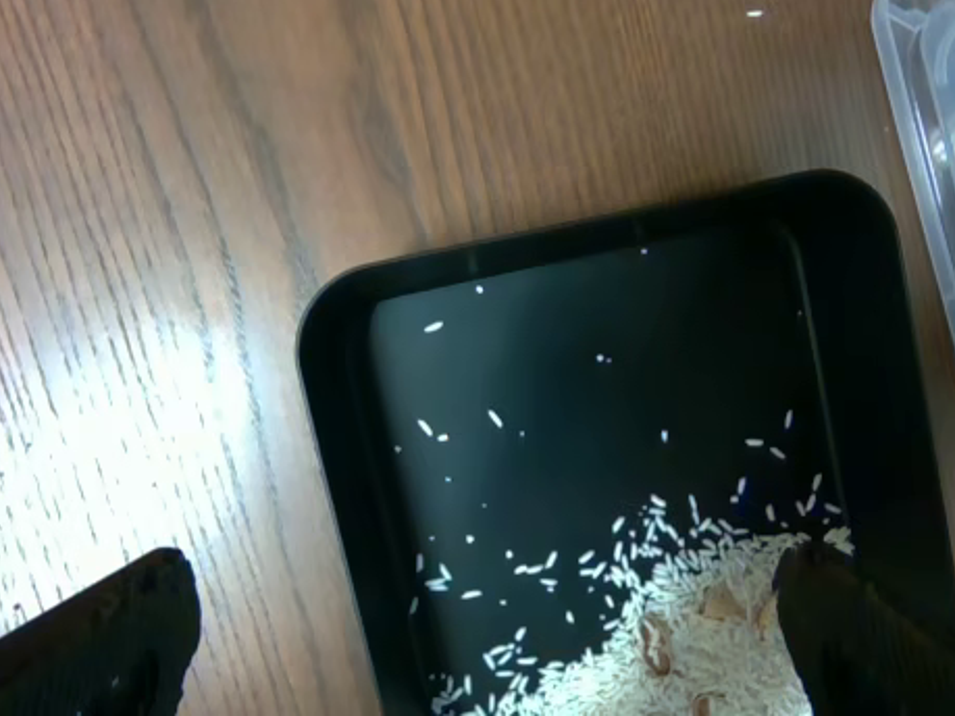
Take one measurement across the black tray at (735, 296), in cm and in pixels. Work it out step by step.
True span ~ 19.1 cm
Edge pixels: (331, 493), (921, 387)
Span in the image = sqrt((921 - 331)**2 + (493 - 387)**2) = 599 px
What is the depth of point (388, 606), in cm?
22.9
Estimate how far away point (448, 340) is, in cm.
23.4
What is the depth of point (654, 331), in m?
0.240
